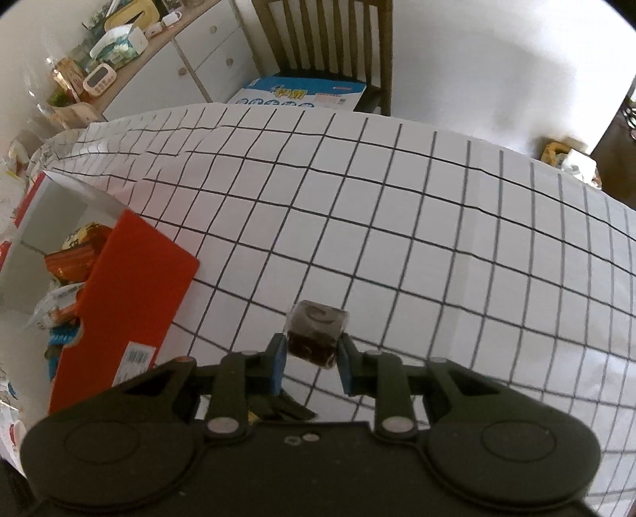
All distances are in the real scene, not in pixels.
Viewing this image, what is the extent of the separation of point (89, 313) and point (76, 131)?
563mm

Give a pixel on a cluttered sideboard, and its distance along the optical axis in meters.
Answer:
[149, 73], 0.500 meters

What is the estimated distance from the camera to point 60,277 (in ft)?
0.771

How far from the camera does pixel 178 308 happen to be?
25.8 centimetres

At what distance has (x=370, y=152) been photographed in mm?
272

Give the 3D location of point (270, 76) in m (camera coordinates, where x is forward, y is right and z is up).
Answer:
(0.904, -0.153, 0.711)

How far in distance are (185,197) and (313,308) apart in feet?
0.761

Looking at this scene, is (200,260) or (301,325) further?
(200,260)

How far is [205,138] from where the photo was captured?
325 mm

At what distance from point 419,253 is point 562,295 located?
5.61 inches

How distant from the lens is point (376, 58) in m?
0.650

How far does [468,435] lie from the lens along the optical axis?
0.160 feet

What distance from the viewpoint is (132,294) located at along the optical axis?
0.660ft

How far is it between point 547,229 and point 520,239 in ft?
0.121

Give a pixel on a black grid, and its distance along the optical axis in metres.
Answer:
(417, 223), 0.239 metres

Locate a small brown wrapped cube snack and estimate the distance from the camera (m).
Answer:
(316,332), 0.137 m

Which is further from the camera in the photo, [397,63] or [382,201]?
[397,63]

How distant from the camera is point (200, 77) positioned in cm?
65.6

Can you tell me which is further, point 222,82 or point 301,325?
point 222,82

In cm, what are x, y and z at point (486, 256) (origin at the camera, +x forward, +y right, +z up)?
(21.8, 14.6, 1.2)
